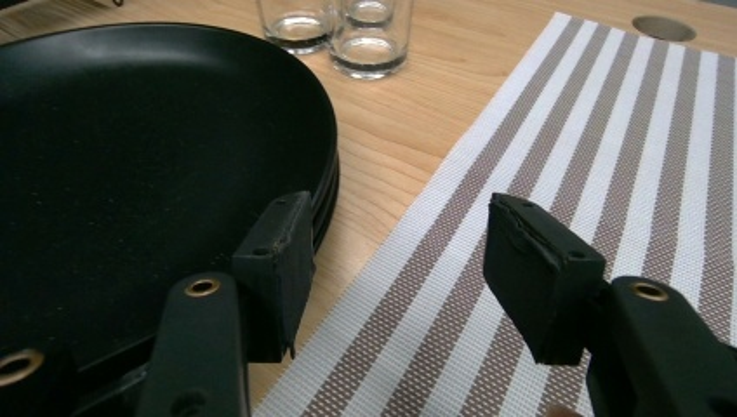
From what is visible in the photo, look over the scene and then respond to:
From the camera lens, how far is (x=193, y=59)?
0.21m

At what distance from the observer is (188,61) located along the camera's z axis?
214 millimetres

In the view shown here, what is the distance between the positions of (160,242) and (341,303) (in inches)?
2.92

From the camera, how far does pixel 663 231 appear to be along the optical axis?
184 millimetres

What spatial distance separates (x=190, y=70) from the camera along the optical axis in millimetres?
212

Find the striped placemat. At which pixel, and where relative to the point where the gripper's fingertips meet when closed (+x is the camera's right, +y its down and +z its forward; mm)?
(607, 131), offset (140, -55, 121)

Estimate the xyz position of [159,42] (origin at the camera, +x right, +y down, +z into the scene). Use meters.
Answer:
(-0.119, -0.095, 0.213)

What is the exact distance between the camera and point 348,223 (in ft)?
0.60

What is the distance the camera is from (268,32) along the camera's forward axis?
11.13 inches

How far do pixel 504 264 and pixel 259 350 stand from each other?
5.8cm

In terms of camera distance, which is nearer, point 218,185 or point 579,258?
point 579,258

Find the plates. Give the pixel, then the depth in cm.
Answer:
(131, 148), 18.2 cm

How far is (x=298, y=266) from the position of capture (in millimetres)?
81

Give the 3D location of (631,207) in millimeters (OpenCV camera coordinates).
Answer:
(136, 0, 193)

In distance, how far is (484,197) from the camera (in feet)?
0.64

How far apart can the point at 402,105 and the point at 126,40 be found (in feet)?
0.54

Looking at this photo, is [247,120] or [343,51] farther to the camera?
[343,51]

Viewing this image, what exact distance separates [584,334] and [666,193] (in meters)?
0.17

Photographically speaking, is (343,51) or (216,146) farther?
(343,51)
